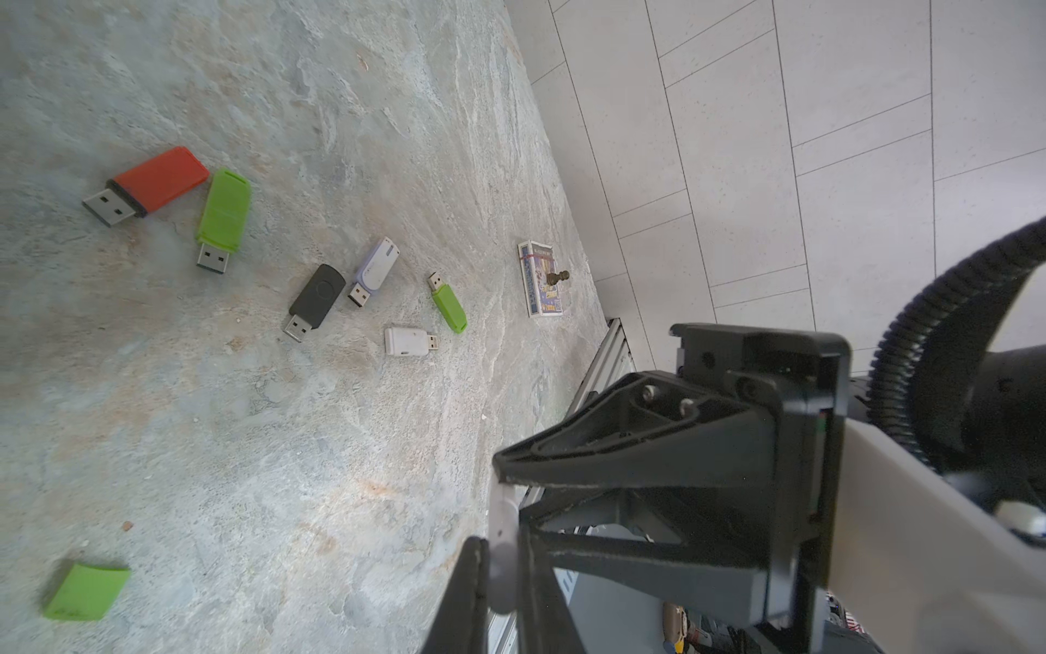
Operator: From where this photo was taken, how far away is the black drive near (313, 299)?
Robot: 23.0 centimetres
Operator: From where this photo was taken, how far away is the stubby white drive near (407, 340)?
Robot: 28.5 centimetres
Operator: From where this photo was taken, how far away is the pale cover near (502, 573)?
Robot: 8.2 centimetres
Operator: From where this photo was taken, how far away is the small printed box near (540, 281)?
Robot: 44.6 centimetres
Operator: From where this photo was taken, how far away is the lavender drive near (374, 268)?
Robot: 26.6 centimetres
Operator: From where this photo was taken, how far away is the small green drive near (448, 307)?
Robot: 32.6 centimetres
